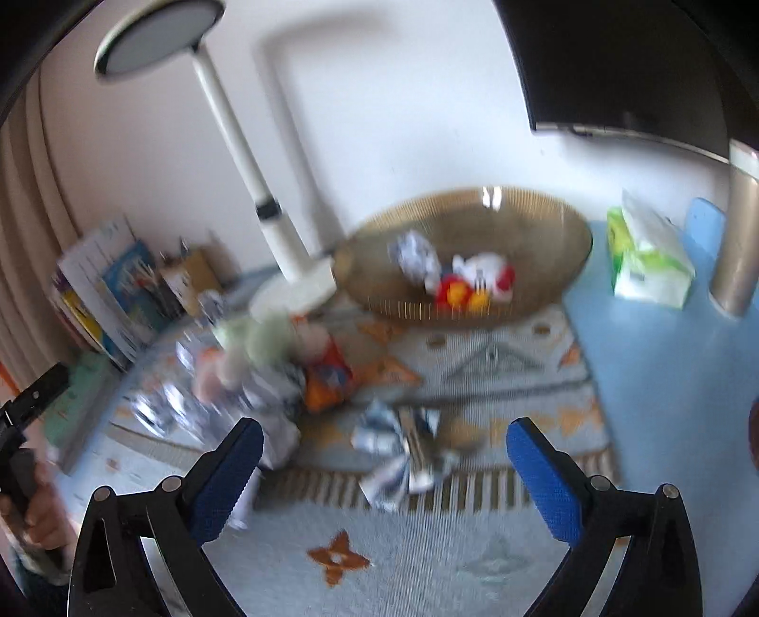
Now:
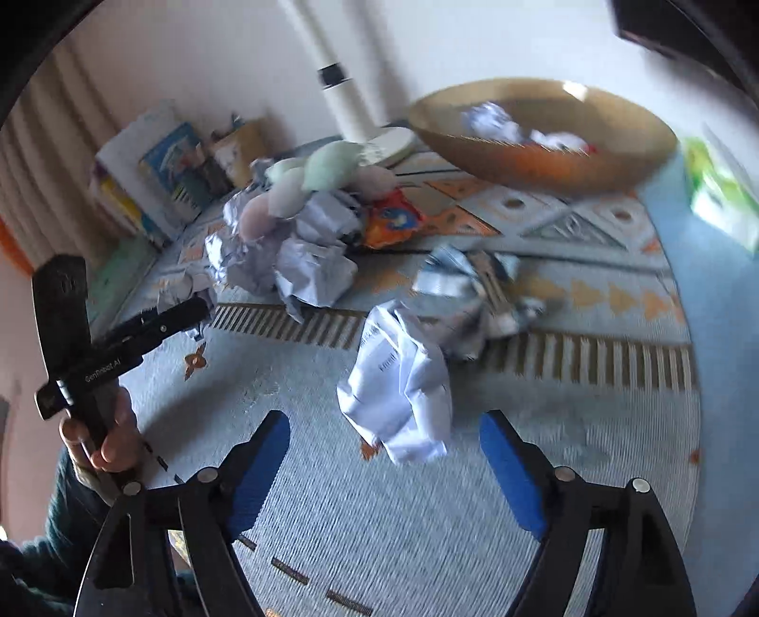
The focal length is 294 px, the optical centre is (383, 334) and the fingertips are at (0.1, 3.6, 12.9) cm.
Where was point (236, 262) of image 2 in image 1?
[198, 421]
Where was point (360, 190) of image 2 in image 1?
[296, 355]
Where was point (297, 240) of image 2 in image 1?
[247, 408]
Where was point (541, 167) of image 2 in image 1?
[459, 311]
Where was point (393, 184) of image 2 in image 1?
[326, 341]
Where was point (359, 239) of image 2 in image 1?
[301, 405]
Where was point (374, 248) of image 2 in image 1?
[314, 413]
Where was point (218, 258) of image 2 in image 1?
[180, 409]
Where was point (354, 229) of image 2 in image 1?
[295, 395]
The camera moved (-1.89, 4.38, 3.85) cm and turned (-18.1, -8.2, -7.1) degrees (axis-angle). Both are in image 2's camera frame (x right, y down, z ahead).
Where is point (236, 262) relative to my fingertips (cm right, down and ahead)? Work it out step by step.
In image 1: (198, 421)
Lens distortion: too large to triangulate
Estimated depth ≈ 22.7 cm
Right of the camera ≈ -12.8 cm
Down from the camera ≈ -6.2 cm
Offset = (right, down, depth) - fingertips = (-12.8, -6.2, 22.7) - (0.1, 3.6, 12.9) = (-12.9, -9.8, 9.8) cm
Would the fingertips close on that exact spot? no
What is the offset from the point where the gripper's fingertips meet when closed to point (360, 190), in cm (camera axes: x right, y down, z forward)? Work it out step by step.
In image 1: (296, 355)
Lens distortion: too large to triangulate
Estimated depth ≈ 20.8 cm
Right of the camera ≈ -1.8 cm
Down from the camera ≈ -11.2 cm
Offset = (right, down, depth) - fingertips = (-1.8, -11.2, 20.8) - (0.1, 3.6, 12.9) = (-1.9, -14.8, 7.9) cm
Would the fingertips close on that exact spot? no
